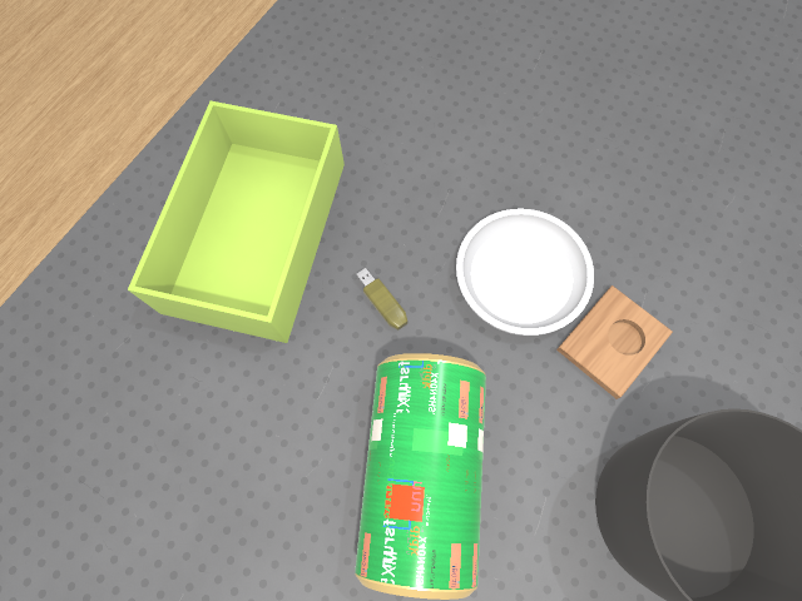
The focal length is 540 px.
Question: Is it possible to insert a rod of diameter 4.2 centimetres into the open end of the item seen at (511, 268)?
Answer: yes

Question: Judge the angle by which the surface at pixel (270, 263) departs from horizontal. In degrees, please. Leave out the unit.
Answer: 0

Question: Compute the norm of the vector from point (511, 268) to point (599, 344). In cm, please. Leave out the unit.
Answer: 7.9

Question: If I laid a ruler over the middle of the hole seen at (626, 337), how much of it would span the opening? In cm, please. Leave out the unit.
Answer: 2.5

